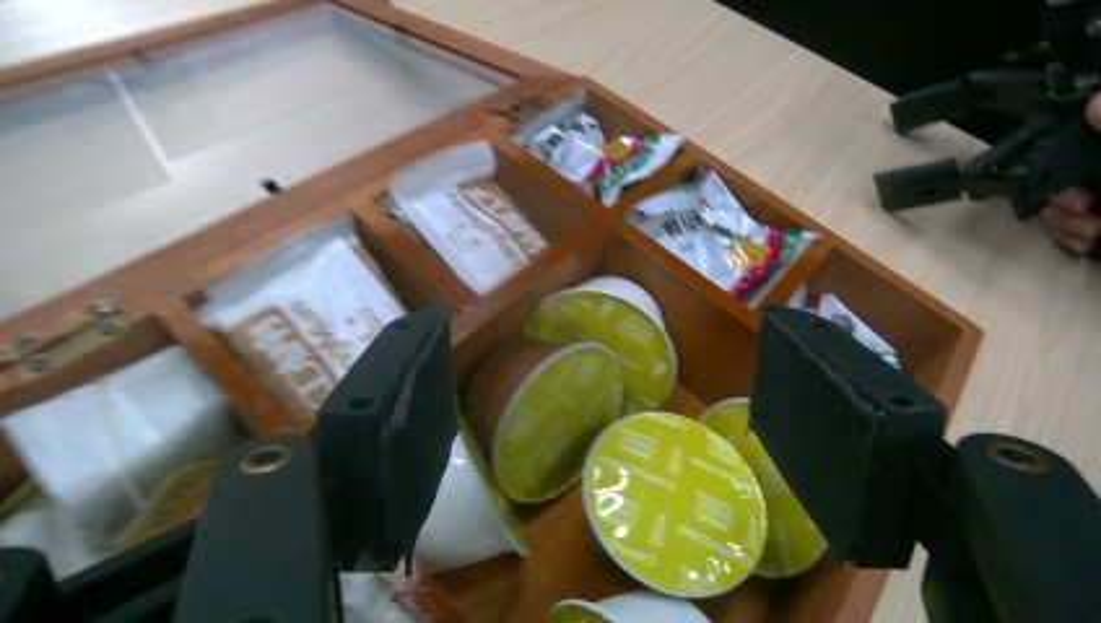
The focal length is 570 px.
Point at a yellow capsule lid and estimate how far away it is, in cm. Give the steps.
Pixel: (795, 541)
Edges: (733, 397), (797, 573)
Span in the image = sqrt((797 - 733)^2 + (573 - 397)^2) = 187 px
True span: about 5.4 cm
Depth = focal length * true span / span in the image = 570 * 5.4 / 187 = 16.5 cm
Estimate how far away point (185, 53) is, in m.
0.287
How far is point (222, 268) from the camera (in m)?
0.165
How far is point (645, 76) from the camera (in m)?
0.370
